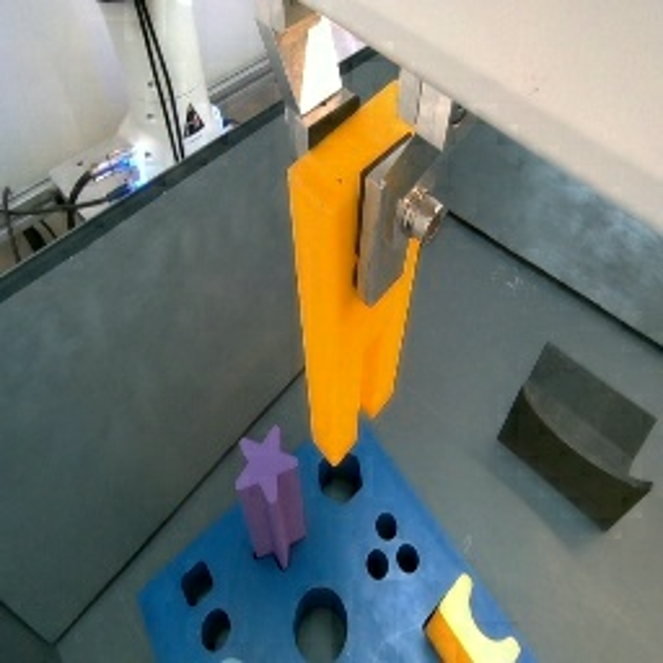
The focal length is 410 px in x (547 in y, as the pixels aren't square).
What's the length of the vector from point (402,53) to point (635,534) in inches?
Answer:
18.7 inches
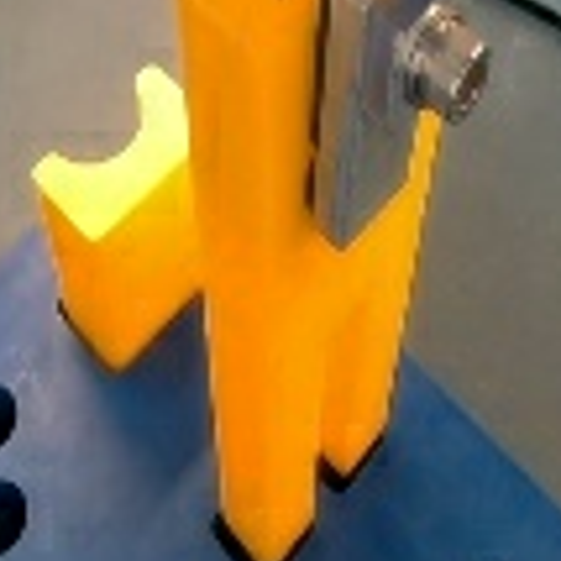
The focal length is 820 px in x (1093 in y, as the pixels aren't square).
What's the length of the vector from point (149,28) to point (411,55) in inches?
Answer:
12.3 inches
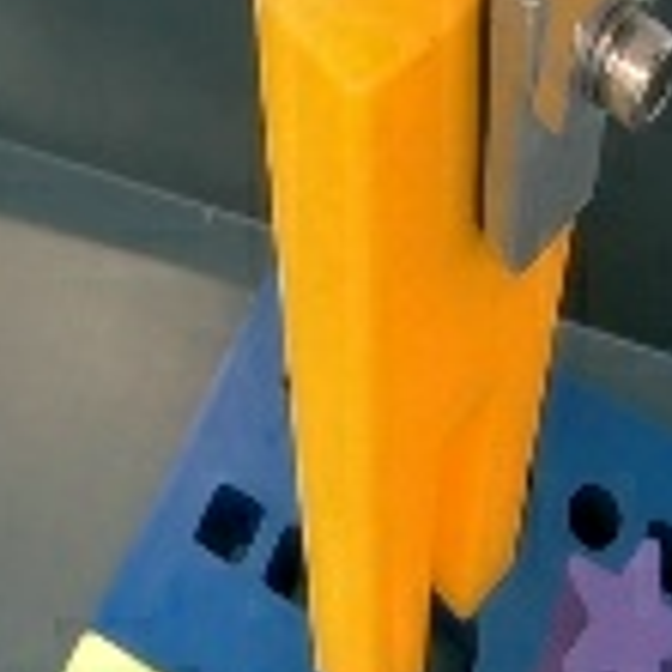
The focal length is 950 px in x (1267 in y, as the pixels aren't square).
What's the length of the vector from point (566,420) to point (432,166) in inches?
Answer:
11.6 inches
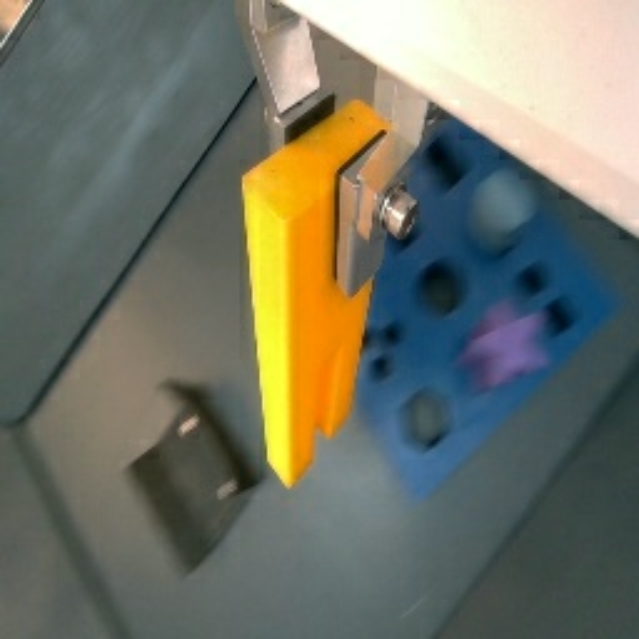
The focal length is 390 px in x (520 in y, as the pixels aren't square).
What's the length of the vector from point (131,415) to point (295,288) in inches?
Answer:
17.3 inches
